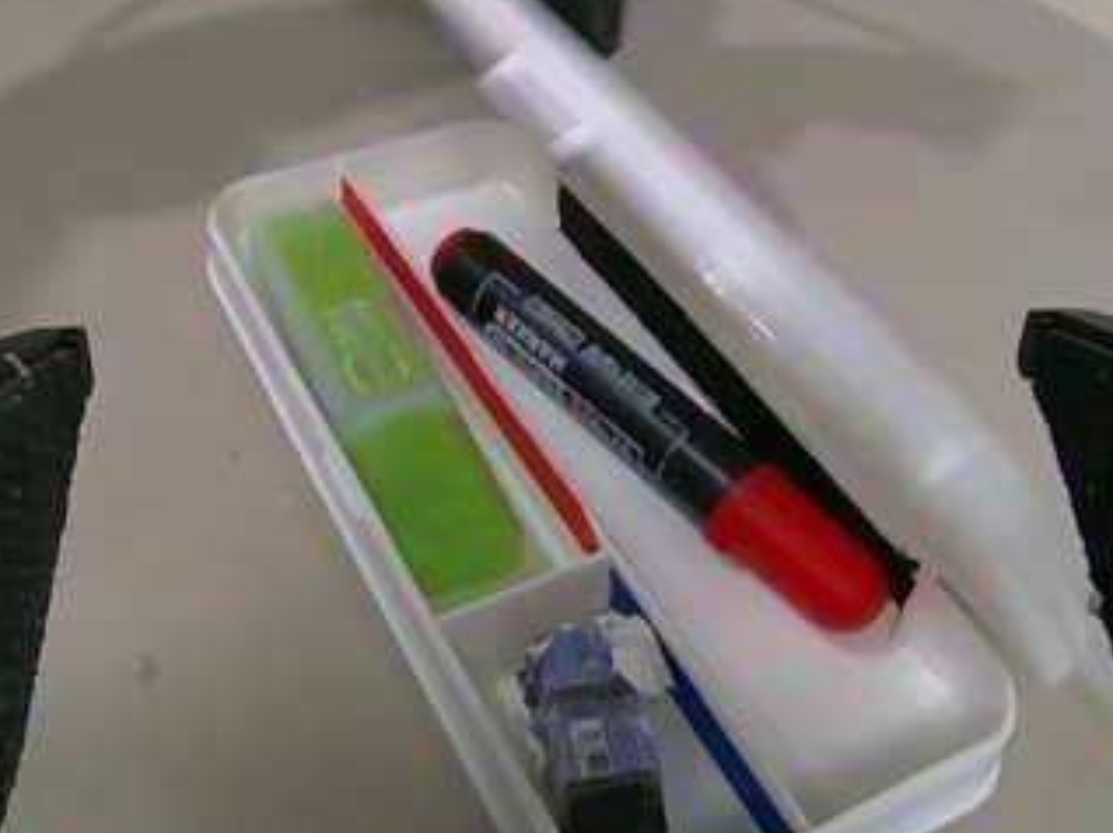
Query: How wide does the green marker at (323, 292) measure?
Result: 2.3 centimetres
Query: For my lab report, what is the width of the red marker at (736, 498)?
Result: 1.6 centimetres
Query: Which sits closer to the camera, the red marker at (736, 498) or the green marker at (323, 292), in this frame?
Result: the red marker
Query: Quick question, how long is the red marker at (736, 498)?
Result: 11.8 centimetres
